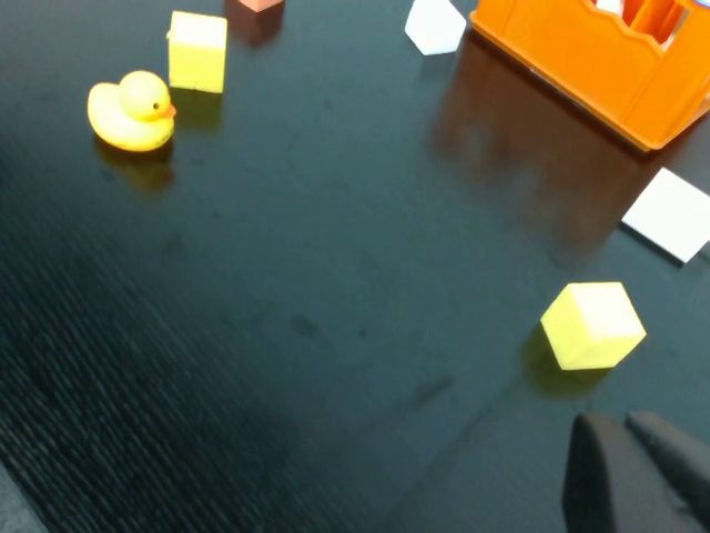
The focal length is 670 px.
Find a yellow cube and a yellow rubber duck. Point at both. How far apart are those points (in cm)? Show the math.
Yellow cube: at (590, 322), depth ≈ 36.2 cm
Yellow rubber duck: at (131, 109), depth ≈ 39.3 cm
Difference in the image plane ≈ 28.3 cm
Depth difference = 39.3 − 36.2 = 3.1 cm
Distance = √(difference in the image plane² + depth difference²) = √(28.3² + 3.1²) = 28.5 cm
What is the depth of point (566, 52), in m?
0.533
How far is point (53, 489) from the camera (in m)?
0.285
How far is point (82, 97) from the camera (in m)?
0.428
